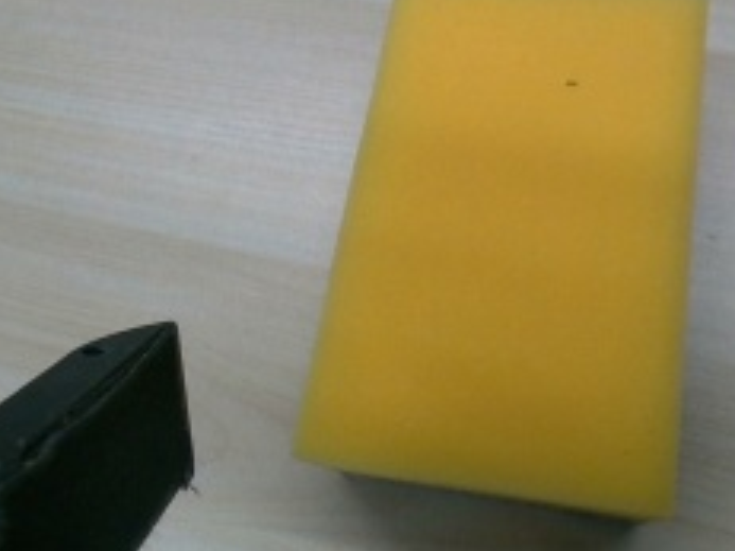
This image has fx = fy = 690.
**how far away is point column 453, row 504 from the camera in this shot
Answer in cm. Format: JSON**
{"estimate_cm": 15.1}

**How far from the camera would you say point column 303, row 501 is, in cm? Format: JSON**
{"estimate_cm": 16.0}

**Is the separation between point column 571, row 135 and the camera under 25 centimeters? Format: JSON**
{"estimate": true}

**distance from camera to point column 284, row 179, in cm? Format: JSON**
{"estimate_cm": 19.0}

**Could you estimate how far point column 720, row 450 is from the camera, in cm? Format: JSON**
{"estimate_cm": 14.1}

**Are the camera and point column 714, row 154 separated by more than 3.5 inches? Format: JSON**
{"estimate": true}

